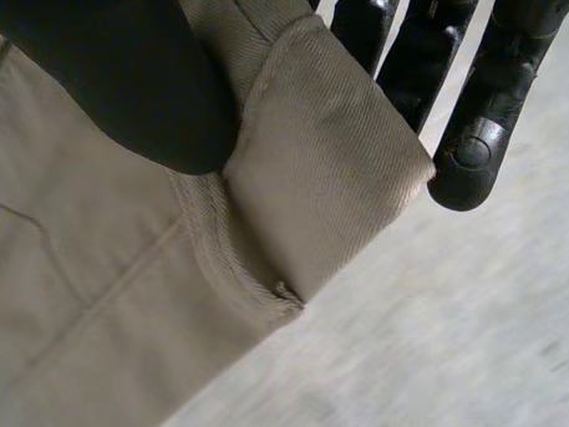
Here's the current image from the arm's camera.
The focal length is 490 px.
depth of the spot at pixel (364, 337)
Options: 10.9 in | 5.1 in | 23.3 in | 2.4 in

23.3 in

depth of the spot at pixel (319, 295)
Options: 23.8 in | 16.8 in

23.8 in

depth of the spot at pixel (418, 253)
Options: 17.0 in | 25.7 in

25.7 in

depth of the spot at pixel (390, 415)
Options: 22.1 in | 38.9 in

22.1 in

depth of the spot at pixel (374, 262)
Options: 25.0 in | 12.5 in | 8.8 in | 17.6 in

25.0 in

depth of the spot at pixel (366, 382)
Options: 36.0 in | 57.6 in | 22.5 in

22.5 in

